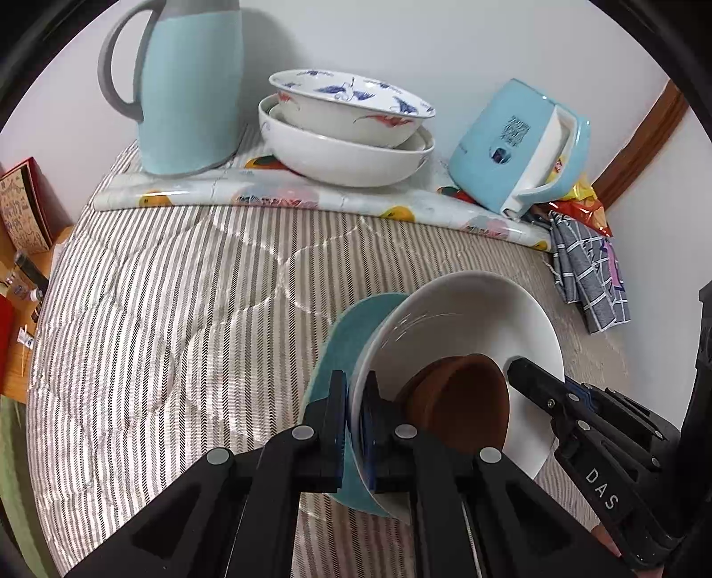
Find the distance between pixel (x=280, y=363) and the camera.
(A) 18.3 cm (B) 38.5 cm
(A)

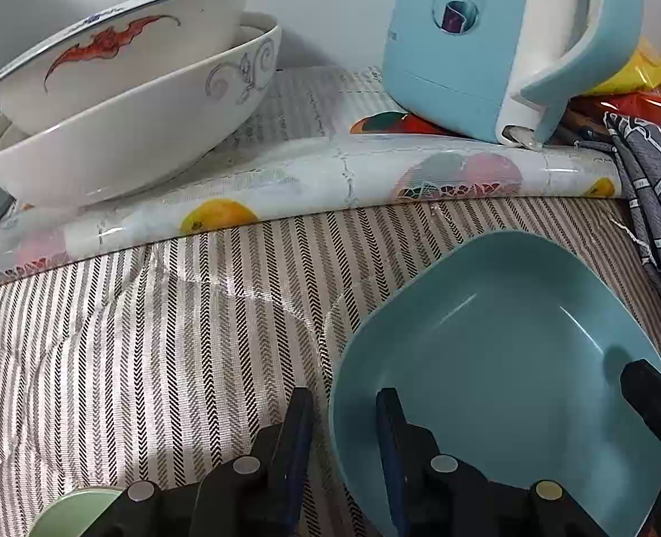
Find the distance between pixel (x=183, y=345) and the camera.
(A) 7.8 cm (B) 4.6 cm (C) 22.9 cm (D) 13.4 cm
(D)

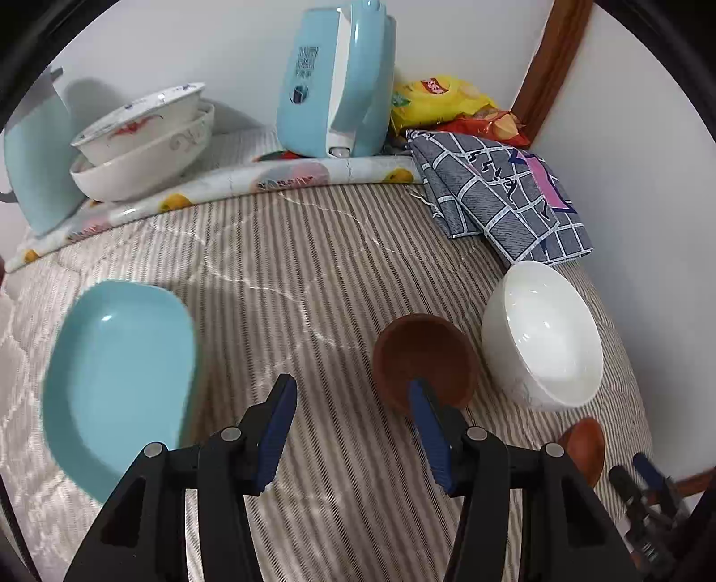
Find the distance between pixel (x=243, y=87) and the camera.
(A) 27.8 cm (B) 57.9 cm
(A)

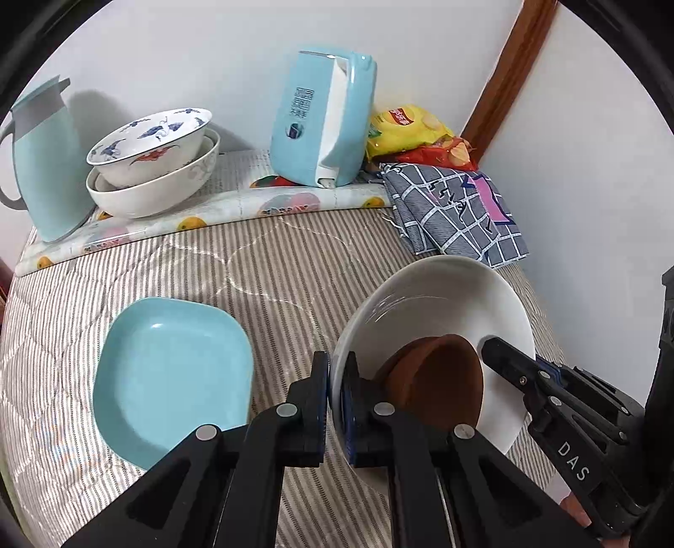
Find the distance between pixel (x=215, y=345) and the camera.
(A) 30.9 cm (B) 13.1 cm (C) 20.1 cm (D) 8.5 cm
(C)

